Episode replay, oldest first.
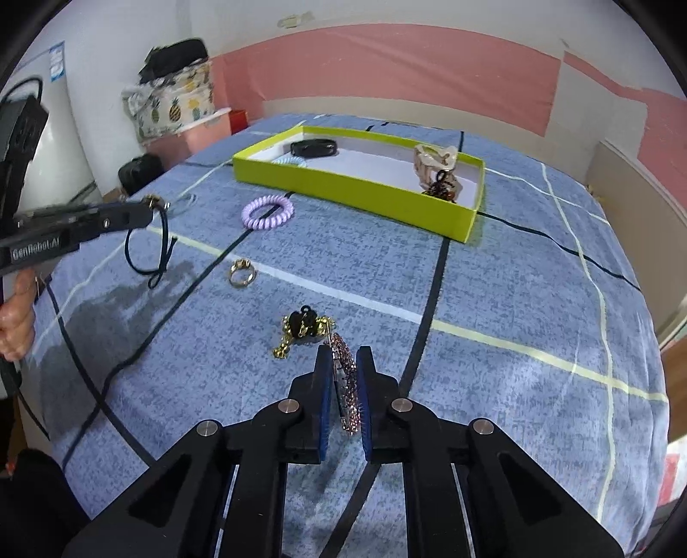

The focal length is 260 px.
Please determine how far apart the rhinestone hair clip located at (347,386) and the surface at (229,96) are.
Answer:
86.0 in
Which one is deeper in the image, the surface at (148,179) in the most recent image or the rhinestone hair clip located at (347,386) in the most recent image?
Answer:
the surface at (148,179) in the most recent image
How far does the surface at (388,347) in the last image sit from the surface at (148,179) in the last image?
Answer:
63.7 in
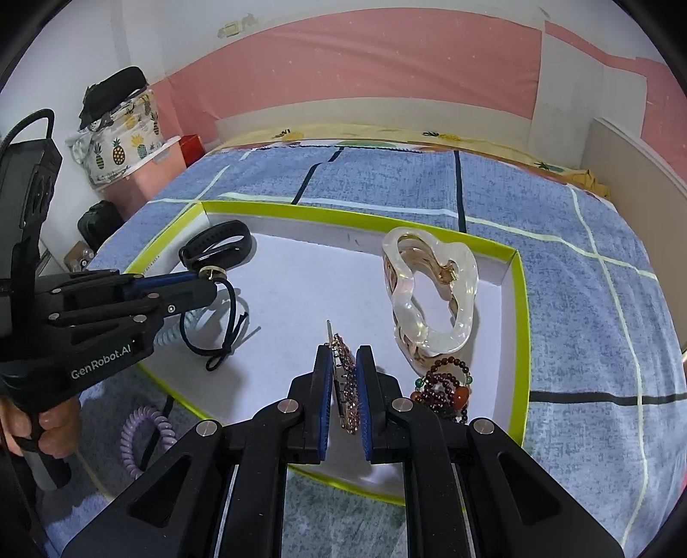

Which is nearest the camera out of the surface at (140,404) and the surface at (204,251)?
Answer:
the surface at (140,404)
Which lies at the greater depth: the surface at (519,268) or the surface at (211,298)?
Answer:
the surface at (211,298)
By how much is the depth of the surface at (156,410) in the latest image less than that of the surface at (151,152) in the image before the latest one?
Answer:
40.1 in
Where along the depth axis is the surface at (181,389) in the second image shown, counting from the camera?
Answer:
5.3 in
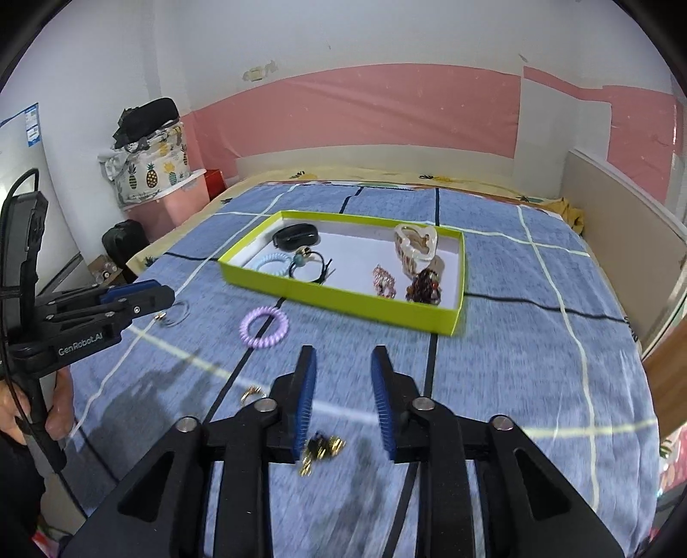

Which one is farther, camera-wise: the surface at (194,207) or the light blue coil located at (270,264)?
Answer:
the surface at (194,207)
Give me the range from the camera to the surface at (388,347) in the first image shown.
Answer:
5.8 in
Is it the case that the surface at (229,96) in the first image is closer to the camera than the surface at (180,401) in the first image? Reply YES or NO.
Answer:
NO
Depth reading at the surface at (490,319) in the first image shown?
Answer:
6.2 in
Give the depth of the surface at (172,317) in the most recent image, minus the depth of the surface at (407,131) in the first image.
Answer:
-4.7 in
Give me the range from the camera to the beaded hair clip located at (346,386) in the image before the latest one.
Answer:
4.9 in
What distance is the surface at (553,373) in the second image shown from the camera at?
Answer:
4.7 in
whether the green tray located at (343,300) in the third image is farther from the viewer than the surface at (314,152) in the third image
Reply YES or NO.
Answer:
NO
